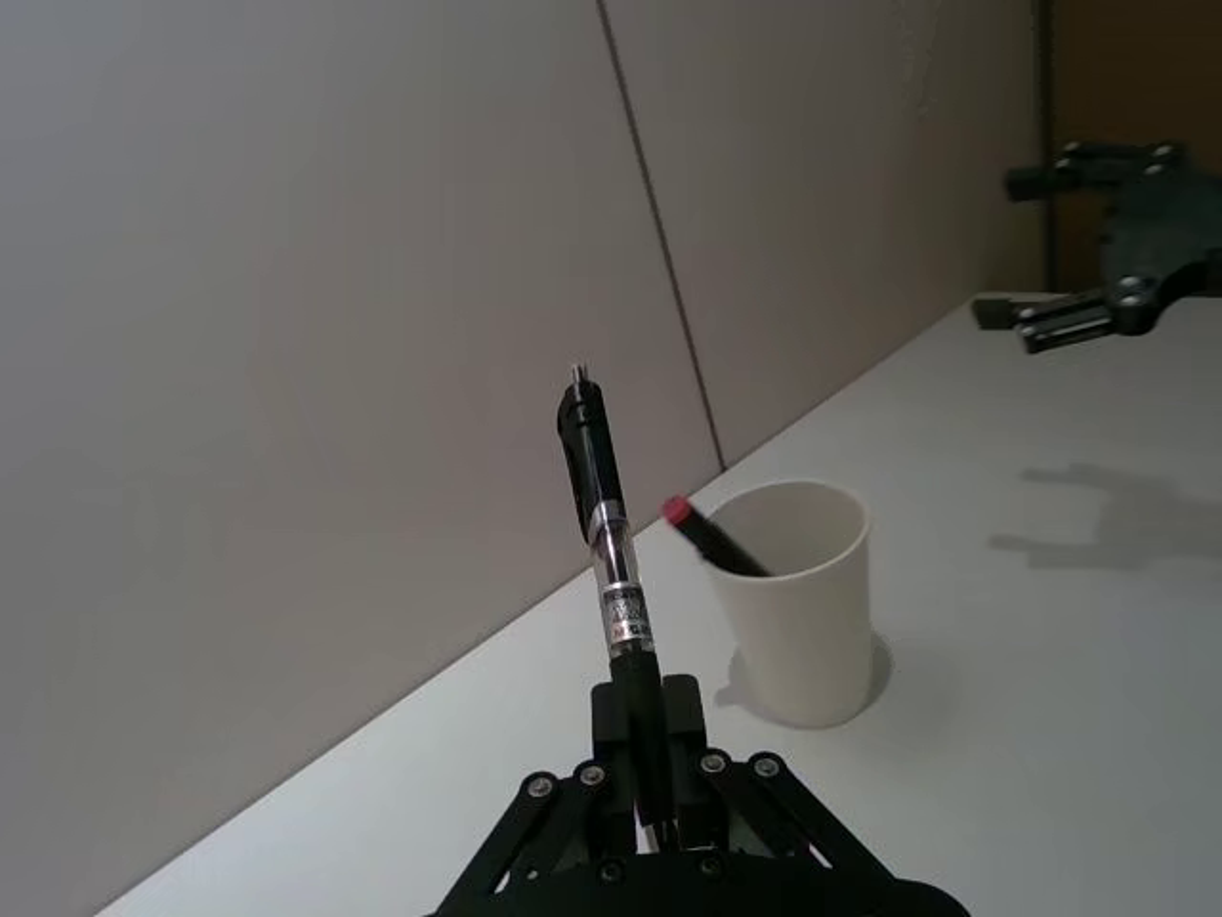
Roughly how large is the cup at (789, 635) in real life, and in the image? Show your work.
Real span ~ 12.4 cm
Edges: (784, 482), (792, 723)
Span in pixels = sqrt((792 - 784)**2 + (723 - 482)**2) = 241 px
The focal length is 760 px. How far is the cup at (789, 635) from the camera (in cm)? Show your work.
Depth = focal length * real span / span in pixels = 760 * 12.4 / 241 = 39.1 cm
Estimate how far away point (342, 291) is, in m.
0.432
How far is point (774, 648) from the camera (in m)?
0.373
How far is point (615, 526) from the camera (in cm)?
19.1
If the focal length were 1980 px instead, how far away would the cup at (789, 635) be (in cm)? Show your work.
Depth = focal length * real span / span in pixels = 1980 * 12.4 / 241 = 101.9 cm
